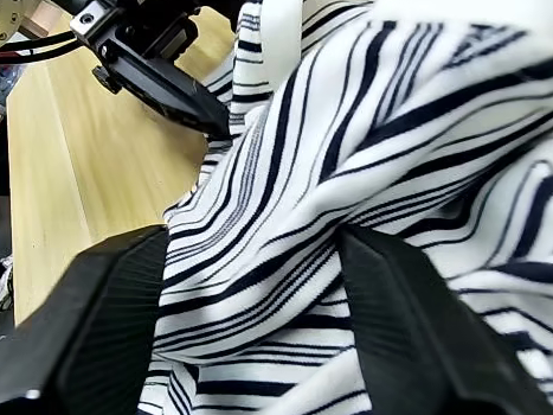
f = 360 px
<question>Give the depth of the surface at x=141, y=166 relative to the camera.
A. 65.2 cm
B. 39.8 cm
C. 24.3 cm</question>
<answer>C. 24.3 cm</answer>
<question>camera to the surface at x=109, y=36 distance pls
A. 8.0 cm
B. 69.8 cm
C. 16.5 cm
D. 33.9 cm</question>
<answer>C. 16.5 cm</answer>
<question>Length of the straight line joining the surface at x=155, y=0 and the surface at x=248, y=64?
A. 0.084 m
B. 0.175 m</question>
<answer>A. 0.084 m</answer>
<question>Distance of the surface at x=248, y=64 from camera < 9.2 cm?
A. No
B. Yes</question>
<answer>A. No</answer>
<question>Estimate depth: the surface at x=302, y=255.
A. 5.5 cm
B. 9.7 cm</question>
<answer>B. 9.7 cm</answer>
